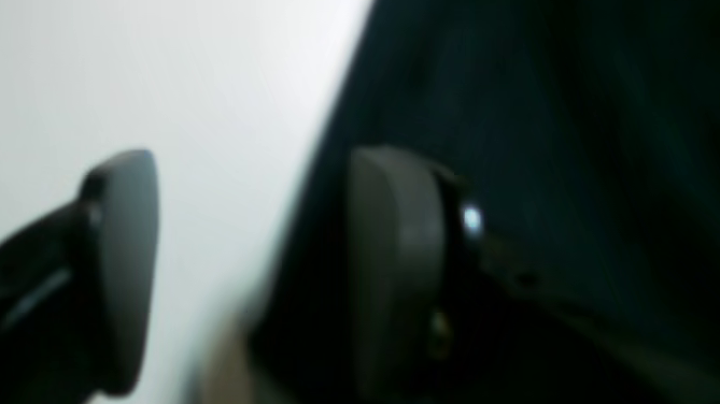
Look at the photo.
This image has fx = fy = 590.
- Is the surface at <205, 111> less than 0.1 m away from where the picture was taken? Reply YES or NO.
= NO
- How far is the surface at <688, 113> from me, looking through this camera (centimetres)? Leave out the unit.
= 19.6
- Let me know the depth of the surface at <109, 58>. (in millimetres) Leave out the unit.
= 165
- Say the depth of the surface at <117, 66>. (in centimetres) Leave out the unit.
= 16.5
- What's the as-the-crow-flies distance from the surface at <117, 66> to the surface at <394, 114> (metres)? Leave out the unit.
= 0.083
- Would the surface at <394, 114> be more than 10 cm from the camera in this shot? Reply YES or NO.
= YES
